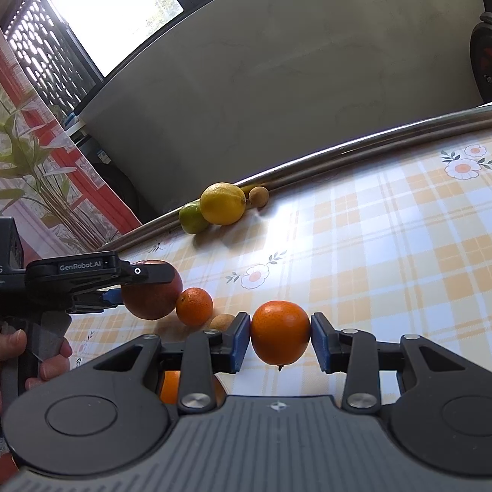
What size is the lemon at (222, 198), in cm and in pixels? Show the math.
True span ≈ 5.4 cm
Edge pixels: (222, 182), (222, 224)
Apparent span = 224 − 182 = 42 px
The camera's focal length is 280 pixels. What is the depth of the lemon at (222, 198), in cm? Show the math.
Depth = focal length × true span ÷ apparent span = 280 × 5.4 ÷ 42 = 36.0 cm
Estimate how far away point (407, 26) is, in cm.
83.3
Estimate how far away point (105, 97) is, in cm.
121.5
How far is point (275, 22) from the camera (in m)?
0.93
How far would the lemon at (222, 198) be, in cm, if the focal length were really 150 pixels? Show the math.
Depth = focal length × true span ÷ apparent span = 150 × 5.4 ÷ 42 = 19.3 cm
